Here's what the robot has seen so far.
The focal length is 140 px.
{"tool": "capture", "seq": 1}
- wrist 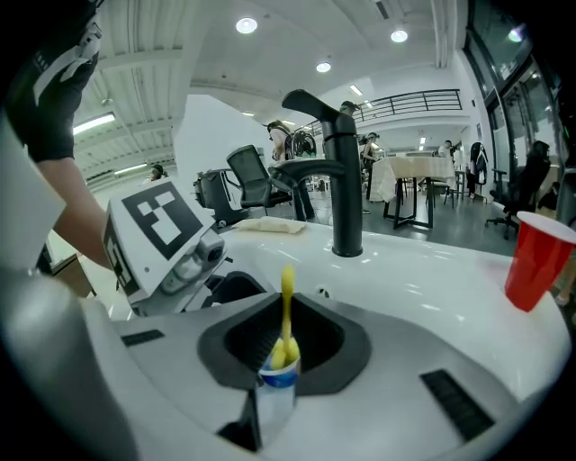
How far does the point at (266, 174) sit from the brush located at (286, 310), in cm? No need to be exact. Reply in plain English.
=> The real-world distance between the brush located at (286, 310) and the point at (266, 174) is approximately 130 cm.
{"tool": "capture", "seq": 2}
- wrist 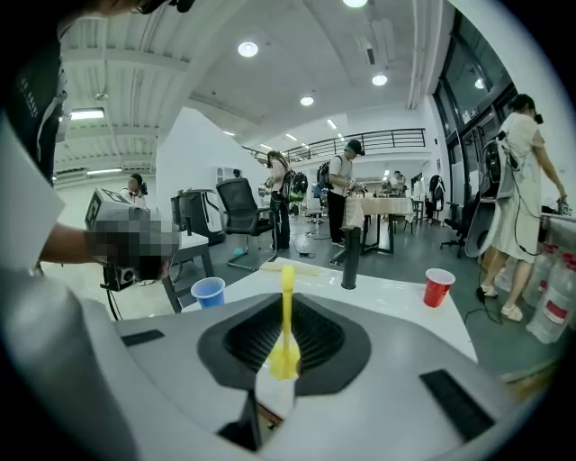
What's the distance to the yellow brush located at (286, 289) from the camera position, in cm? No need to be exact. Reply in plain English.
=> Along the camera's viewing axis, the yellow brush located at (286, 289) is 10 cm out.
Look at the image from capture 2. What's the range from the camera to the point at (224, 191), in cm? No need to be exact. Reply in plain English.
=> Relative to the camera, the point at (224, 191) sits at a depth of 138 cm.
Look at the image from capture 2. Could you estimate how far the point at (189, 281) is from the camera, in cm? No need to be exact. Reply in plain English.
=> The point at (189, 281) lies at roughly 104 cm from the camera.
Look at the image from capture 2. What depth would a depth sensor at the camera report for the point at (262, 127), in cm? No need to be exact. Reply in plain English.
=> The camera is separated from the point at (262, 127) by 645 cm.
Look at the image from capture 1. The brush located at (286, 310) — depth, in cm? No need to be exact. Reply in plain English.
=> The range from the camera to the brush located at (286, 310) is 10 cm.
